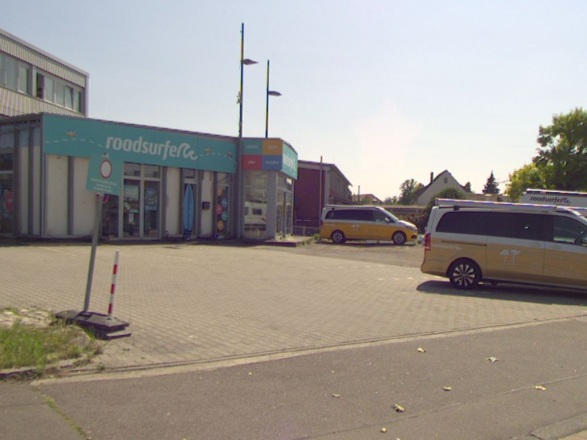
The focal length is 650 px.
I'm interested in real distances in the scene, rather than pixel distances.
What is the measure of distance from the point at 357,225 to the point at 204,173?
9627mm

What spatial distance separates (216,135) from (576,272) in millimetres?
17557

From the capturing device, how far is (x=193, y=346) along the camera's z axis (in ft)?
23.3

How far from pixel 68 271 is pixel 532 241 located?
997cm

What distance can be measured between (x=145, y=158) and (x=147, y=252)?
6059 mm

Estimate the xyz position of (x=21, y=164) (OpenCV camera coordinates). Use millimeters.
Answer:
(-9514, -1871, 22725)

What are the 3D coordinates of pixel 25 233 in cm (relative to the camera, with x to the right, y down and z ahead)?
(-933, 44, 2254)

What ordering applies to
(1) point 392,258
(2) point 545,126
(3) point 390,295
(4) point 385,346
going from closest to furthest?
(4) point 385,346 < (3) point 390,295 < (1) point 392,258 < (2) point 545,126

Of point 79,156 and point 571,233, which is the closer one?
point 571,233

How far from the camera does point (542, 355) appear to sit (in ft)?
25.7

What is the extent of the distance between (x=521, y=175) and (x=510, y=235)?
60.0 metres

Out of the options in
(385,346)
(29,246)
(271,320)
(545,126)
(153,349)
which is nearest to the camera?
(153,349)

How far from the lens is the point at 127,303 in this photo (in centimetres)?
973

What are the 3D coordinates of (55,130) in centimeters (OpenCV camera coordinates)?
(-802, -288, 2194)

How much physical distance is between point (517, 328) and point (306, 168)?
59586mm

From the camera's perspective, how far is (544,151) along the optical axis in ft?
216

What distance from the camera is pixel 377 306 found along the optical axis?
430 inches

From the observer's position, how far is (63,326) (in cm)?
653

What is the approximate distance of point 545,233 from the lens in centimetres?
1403

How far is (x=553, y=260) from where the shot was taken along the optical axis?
551 inches

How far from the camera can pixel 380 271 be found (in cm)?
1735

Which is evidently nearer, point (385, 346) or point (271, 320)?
point (385, 346)

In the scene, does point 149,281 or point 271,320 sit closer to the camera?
point 271,320
